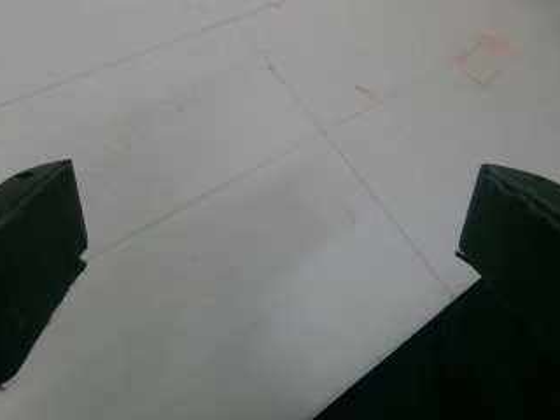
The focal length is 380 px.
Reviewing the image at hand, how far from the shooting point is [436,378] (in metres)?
0.174

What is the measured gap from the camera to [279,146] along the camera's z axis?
0.668ft

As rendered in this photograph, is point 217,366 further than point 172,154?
No

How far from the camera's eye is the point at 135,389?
146 millimetres

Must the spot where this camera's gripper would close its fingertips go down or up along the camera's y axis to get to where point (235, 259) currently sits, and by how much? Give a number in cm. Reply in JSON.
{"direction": "down", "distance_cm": 2.8}

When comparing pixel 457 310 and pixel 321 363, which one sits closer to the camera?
pixel 321 363

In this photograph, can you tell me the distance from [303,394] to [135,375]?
7.0 centimetres

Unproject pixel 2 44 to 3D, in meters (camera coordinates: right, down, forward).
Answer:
(-0.149, -0.089, 0.191)

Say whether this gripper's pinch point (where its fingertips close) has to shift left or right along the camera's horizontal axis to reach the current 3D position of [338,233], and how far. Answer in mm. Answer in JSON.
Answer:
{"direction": "right", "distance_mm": 33}

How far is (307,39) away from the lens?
237 mm

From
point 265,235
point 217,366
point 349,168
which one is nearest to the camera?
point 217,366

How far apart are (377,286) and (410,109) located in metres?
0.112

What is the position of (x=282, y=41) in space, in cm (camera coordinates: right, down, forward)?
(0.1, -10.3, 23.2)

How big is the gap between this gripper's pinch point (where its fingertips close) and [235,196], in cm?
8.2

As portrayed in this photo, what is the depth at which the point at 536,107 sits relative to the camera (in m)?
0.256

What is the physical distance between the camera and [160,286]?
0.163m

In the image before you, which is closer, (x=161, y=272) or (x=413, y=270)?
(x=161, y=272)

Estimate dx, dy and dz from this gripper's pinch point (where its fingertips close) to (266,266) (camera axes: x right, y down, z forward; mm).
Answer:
(-3, 31, 69)

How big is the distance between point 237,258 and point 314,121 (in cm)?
9.0

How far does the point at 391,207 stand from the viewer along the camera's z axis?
0.204m

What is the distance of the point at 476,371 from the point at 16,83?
264 millimetres

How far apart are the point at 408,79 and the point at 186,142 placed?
144mm

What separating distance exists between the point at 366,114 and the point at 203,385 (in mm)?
167

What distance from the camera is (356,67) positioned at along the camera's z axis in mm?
236

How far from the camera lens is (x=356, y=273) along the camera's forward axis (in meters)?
0.186

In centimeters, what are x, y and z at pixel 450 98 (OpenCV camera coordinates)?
(10.5, -6.9, 24.3)

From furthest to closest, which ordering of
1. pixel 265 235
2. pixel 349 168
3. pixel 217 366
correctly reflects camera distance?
pixel 349 168 → pixel 265 235 → pixel 217 366
